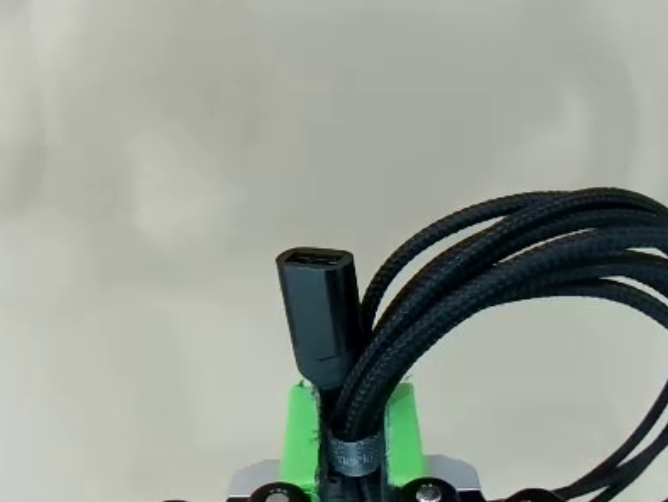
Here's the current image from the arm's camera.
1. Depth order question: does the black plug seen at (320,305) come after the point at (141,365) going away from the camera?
no
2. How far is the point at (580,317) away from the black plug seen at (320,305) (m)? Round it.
0.22 m
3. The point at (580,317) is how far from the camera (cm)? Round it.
31 cm
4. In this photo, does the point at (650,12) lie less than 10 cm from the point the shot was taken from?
no
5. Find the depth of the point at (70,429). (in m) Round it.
0.34 m
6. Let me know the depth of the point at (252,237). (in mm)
312 mm
